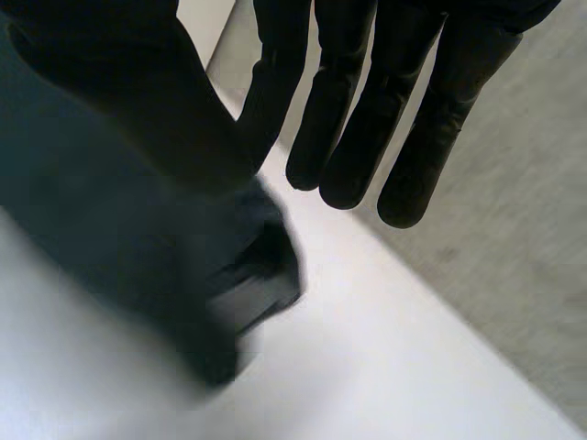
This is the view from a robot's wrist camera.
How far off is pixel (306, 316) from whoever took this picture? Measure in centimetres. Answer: 41.6 cm
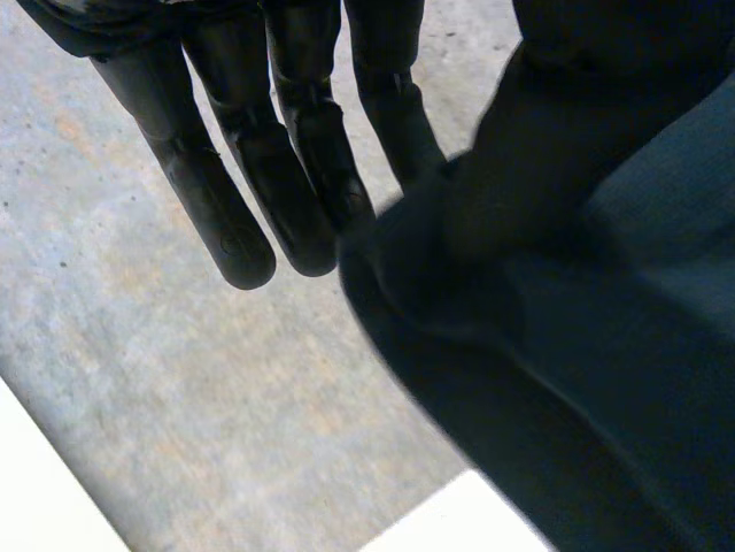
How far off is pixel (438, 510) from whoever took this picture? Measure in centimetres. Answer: 49.3 cm
